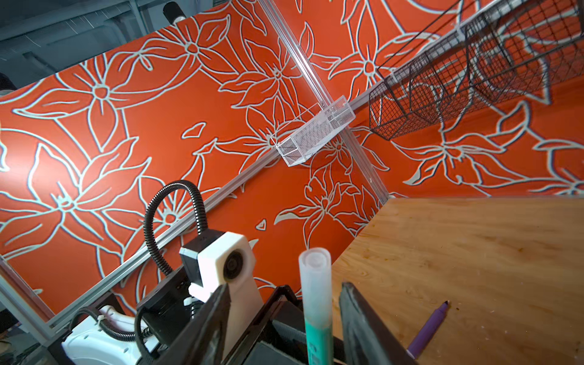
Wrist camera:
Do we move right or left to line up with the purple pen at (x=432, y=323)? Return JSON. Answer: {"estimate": "right"}
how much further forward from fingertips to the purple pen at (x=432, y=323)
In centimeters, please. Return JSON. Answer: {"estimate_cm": 15.8}
